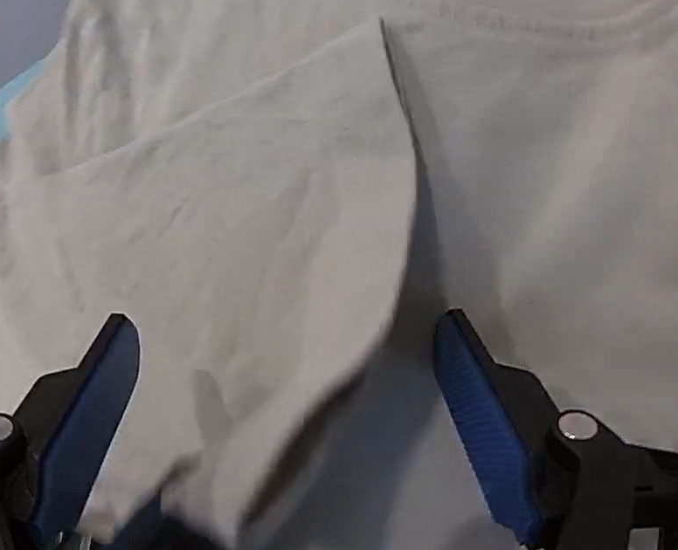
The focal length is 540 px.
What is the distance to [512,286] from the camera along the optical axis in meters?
0.11

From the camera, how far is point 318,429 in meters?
0.12

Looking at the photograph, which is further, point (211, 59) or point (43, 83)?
point (43, 83)

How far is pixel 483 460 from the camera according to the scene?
0.291ft

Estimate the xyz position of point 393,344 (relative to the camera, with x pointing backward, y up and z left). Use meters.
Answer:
(-0.126, -0.016, -0.013)

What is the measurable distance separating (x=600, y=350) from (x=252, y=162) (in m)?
0.10

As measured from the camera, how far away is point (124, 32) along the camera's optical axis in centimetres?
17.7

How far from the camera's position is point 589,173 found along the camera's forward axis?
100 mm

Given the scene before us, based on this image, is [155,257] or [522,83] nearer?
[522,83]

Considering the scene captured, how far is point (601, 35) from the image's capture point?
96 millimetres

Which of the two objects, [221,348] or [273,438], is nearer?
[273,438]

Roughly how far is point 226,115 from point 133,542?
121 mm

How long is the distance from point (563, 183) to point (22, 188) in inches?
8.28

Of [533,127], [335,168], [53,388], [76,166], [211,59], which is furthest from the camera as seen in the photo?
[76,166]

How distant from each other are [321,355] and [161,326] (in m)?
0.06

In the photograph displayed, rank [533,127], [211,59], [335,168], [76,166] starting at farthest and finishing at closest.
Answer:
[76,166], [211,59], [335,168], [533,127]

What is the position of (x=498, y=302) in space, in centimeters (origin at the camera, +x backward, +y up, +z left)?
(-11.3, -0.7, -3.4)

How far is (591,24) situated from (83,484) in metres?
0.13

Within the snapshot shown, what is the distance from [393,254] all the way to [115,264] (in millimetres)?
102

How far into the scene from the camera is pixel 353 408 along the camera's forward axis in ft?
0.43

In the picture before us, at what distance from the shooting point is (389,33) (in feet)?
0.41

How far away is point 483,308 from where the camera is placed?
0.376ft

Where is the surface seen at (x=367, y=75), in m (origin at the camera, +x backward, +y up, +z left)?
(-0.127, 0.049, -0.008)
